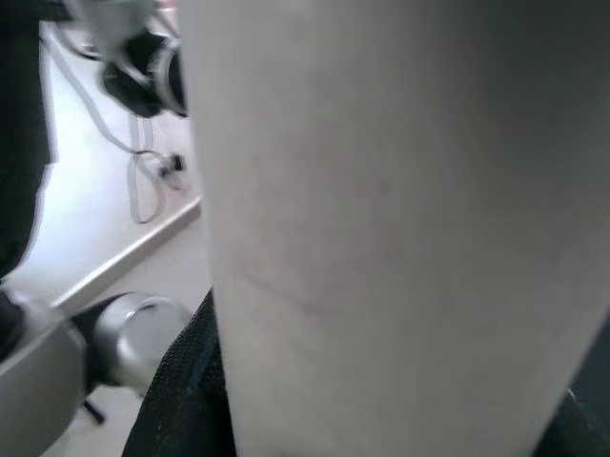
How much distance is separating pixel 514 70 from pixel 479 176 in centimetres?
1.1

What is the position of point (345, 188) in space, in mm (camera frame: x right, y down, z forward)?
(5, -4, 46)

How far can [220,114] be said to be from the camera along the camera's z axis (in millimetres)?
49

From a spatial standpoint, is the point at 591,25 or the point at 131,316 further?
the point at 131,316

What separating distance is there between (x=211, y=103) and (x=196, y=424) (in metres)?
0.05

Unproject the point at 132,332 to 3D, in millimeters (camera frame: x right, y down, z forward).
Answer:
(-164, 103, 365)

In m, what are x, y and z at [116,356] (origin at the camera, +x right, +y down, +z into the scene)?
(-0.172, 0.121, 0.352)

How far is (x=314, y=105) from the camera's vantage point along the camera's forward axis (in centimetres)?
4.3

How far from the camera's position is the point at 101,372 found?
35.2 centimetres

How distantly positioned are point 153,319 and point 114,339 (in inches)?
1.68

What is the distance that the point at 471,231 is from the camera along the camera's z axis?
0.04 m

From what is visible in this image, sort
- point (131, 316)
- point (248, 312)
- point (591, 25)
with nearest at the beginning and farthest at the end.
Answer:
point (591, 25)
point (248, 312)
point (131, 316)

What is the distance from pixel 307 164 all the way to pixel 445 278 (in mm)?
22

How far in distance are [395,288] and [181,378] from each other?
0.04m

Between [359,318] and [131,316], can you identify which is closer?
[359,318]

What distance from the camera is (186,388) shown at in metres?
0.06

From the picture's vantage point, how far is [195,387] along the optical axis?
6.2 cm

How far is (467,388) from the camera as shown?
55 mm

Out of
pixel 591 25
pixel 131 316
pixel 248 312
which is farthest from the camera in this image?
pixel 131 316

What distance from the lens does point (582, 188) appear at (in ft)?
0.14

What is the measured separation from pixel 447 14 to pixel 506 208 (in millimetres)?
22

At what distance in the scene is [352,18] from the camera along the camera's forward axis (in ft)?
0.13
